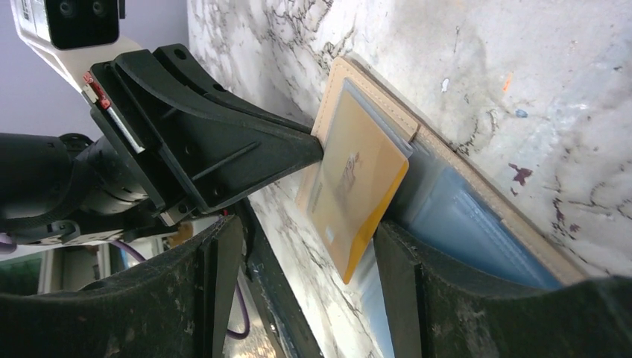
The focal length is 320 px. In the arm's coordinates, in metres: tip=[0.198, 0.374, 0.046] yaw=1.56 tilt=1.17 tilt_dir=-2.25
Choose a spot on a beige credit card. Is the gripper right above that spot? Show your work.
Beige credit card: pixel (363, 169)
Where the gripper would land: (350, 212)
Gap right in the picture: about 0.011 m
Gap up in the picture: about 0.024 m
Picture right, in the arm's axes = (cos(yaw), sin(yaw)) = (cos(1.56), sin(1.56)) = (0.011, 1.000)
Picture up, in the arm's axes = (-sin(yaw), cos(yaw)) = (-1.000, 0.011)
Move = gap right * picture right + gap up * picture up = 0.011 * (0.011, 1.000) + 0.024 * (-1.000, 0.011) = (-0.024, 0.011) m
Target = tip + move = (0.198, 0.374) + (-0.024, 0.011) = (0.174, 0.385) m
Length of the move = sqrt((-0.024)^2 + 0.011^2) = 0.026 m
Lined up (within 0.02 m)? 0.026 >= 0.02, so no
